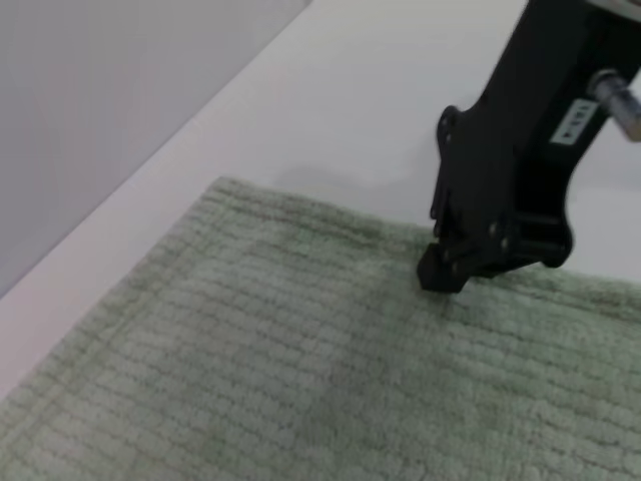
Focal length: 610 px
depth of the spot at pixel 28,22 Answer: 32.0 centimetres.
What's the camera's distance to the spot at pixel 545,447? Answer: 24.2 centimetres.
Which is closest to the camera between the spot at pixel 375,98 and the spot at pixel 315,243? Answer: The spot at pixel 315,243.
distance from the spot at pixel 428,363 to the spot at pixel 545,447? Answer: 5.8 centimetres.
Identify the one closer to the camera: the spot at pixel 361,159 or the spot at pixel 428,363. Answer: The spot at pixel 428,363.
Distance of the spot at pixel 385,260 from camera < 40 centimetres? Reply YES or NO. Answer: YES.
